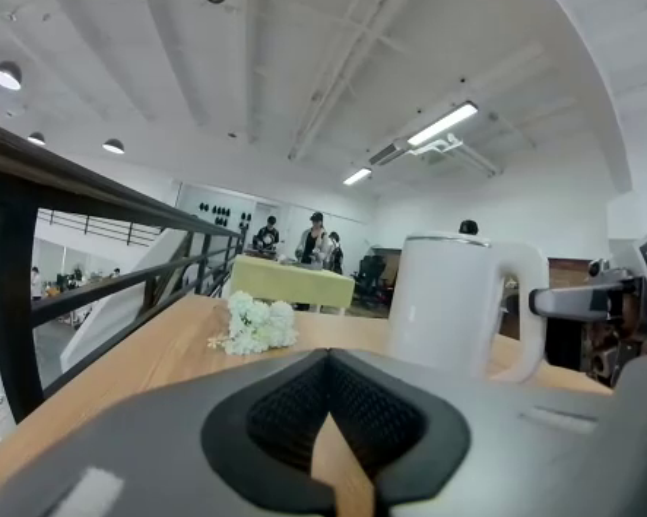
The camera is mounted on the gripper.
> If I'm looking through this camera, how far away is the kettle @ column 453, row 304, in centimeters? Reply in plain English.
The z-distance from the camera to the kettle @ column 453, row 304 is 22.7 cm.
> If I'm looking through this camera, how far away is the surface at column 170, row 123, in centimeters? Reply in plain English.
The z-distance from the camera to the surface at column 170, row 123 is 490.2 cm.
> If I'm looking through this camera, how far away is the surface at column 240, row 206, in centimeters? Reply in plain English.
The z-distance from the camera to the surface at column 240, row 206 is 638.4 cm.
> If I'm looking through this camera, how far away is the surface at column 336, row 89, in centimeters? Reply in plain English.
The z-distance from the camera to the surface at column 336, row 89 is 286.3 cm.
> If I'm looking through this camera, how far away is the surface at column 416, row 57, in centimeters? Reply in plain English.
The z-distance from the camera to the surface at column 416, row 57 is 199.8 cm.
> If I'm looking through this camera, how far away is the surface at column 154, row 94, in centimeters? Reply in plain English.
The z-distance from the camera to the surface at column 154, row 94 is 352.5 cm.
